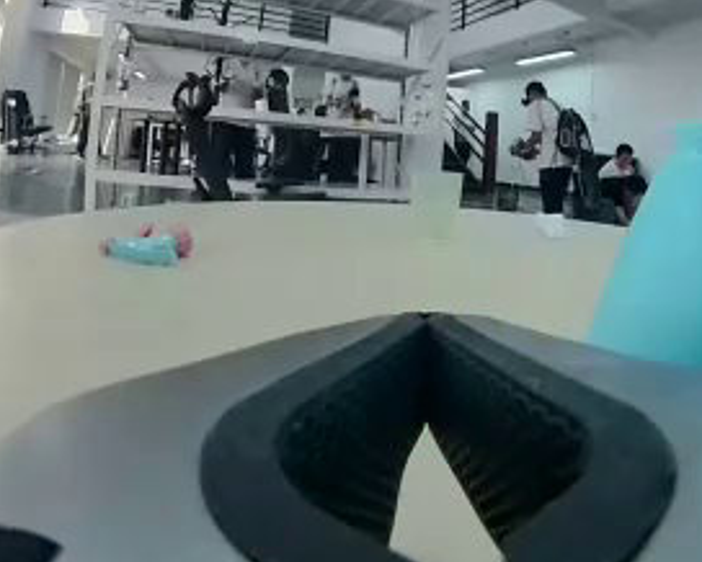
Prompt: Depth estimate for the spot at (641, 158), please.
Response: The depth is 4.021 metres.

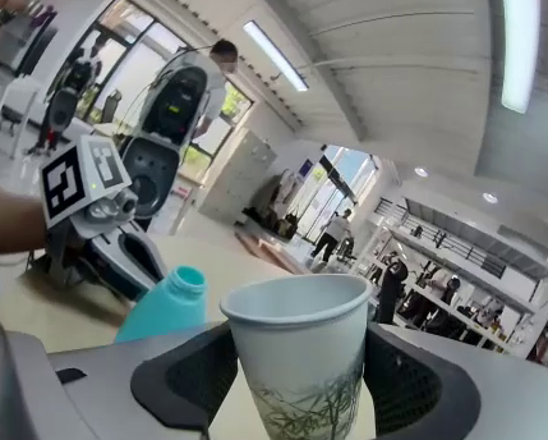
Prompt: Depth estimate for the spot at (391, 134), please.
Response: The depth is 2.647 metres.

